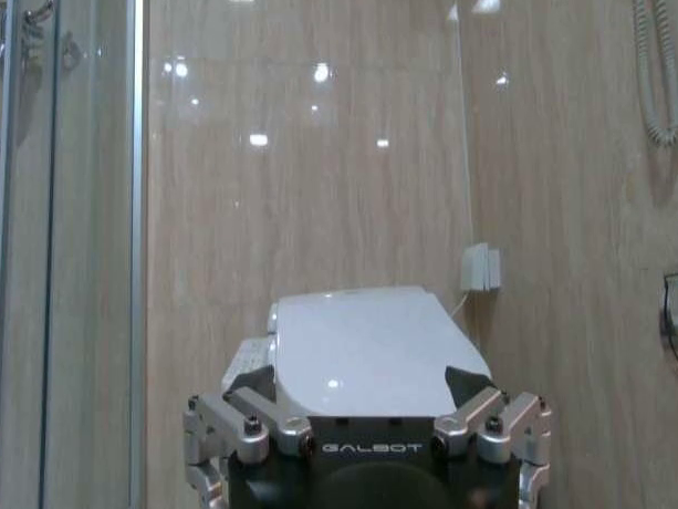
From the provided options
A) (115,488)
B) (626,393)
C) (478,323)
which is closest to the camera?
(626,393)

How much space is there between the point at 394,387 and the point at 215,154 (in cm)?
87.8

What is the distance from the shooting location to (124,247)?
107.2 centimetres

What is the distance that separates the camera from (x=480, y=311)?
1.21m

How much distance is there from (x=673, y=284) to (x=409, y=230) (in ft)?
2.51

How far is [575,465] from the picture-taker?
83.3 centimetres

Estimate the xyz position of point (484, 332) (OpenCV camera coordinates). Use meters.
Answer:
(0.490, 0.195, 1.194)

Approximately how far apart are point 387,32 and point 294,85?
37.8cm

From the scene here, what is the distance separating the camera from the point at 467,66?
1294 millimetres

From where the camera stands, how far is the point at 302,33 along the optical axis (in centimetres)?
125.0

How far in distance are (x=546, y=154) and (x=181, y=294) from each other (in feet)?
3.50

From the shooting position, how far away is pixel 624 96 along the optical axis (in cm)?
70.3

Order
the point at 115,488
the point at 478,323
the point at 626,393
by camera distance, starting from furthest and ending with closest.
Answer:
1. the point at 478,323
2. the point at 115,488
3. the point at 626,393

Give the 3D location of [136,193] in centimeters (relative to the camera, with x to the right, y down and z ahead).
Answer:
(-61.0, -13.9, 108.8)

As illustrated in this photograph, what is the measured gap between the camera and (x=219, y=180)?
1.15 metres

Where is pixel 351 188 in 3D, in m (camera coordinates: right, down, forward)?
(0.043, -0.168, 1.221)

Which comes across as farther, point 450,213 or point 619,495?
point 450,213

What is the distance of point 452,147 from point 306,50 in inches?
22.75

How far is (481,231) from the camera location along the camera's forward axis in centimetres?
120.9

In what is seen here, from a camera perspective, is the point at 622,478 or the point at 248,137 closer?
the point at 622,478

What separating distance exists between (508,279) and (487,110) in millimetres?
424

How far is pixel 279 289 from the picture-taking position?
1139mm
